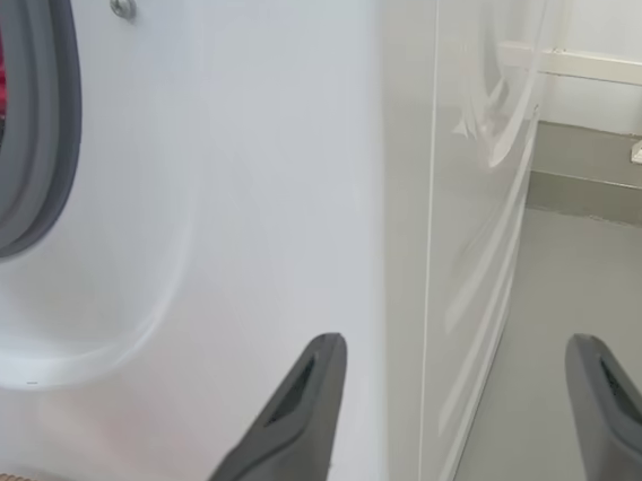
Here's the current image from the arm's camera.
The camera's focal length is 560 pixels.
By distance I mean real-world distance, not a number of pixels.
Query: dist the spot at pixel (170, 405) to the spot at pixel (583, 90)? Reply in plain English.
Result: The 3D distance between the spot at pixel (170, 405) and the spot at pixel (583, 90) comes to 92.7 cm.
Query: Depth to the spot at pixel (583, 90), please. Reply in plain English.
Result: Seen from the camera, the spot at pixel (583, 90) lies at a depth of 94.4 cm.
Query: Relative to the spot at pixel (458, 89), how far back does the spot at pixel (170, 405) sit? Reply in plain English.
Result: The additional distance from the camera to the spot at pixel (170, 405), beyond the spot at pixel (458, 89), is 7.0 cm.
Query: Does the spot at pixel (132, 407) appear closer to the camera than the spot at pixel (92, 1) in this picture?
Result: No.
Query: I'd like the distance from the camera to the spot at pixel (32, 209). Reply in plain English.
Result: The camera sees the spot at pixel (32, 209) at a depth of 28.0 cm.
